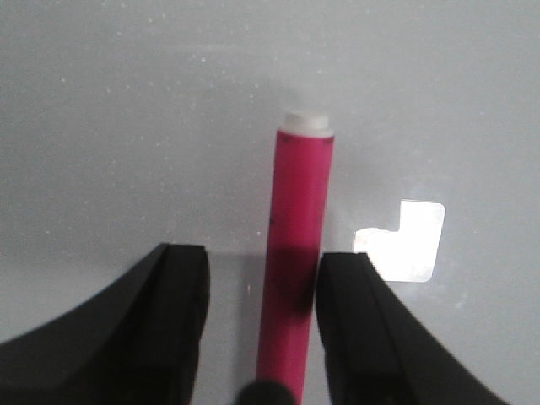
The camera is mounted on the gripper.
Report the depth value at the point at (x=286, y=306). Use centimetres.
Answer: about 11.2 centimetres
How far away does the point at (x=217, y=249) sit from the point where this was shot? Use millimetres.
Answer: about 121 millimetres
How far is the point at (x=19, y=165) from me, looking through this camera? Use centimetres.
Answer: about 11.1 centimetres
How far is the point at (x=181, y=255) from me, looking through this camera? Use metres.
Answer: about 0.108 metres
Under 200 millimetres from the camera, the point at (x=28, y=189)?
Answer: yes
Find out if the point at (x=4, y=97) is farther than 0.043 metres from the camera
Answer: yes
